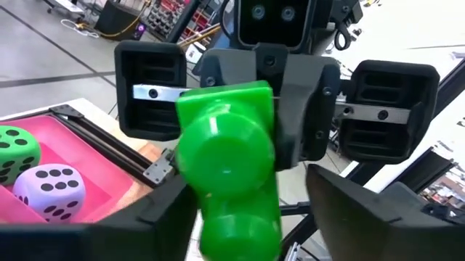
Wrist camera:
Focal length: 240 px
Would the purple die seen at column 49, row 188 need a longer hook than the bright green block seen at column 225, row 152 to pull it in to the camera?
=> Yes
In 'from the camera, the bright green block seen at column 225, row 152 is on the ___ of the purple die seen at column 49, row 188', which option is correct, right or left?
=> Right
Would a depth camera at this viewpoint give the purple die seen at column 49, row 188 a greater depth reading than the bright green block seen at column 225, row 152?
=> Yes
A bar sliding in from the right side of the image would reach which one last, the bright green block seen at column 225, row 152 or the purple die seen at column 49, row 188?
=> The purple die
